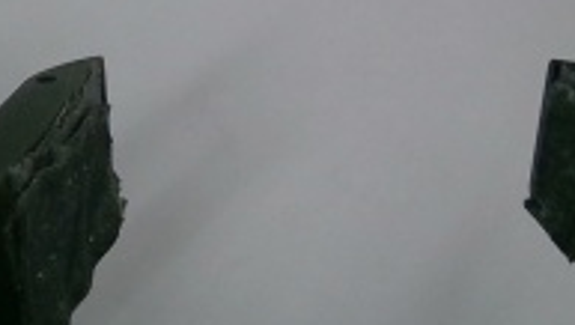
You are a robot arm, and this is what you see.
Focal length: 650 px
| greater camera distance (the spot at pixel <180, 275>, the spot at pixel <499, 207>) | the spot at pixel <499, 207> |
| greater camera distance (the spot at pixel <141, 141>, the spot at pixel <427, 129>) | the spot at pixel <427, 129> |
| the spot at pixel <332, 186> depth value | 17 centimeters |
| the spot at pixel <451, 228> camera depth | 17 centimeters |
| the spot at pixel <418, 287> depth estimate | 17 centimeters |
